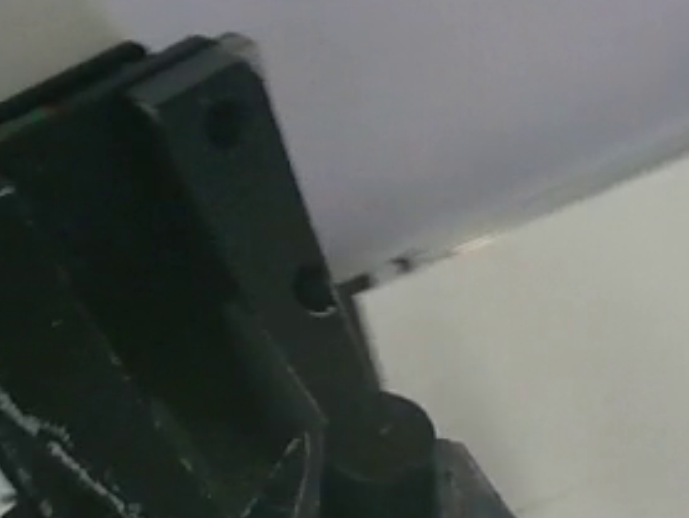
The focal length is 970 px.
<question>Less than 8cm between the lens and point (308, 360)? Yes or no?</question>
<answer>no</answer>
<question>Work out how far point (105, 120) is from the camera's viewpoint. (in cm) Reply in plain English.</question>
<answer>In this image, the depth of point (105, 120) is roughly 16.4cm.</answer>
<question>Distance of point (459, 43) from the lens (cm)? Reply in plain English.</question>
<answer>Point (459, 43) sits 64.7cm from the camera.</answer>
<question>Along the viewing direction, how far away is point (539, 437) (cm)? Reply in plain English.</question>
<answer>Point (539, 437) has a depth from the camera of 54.4cm.</answer>
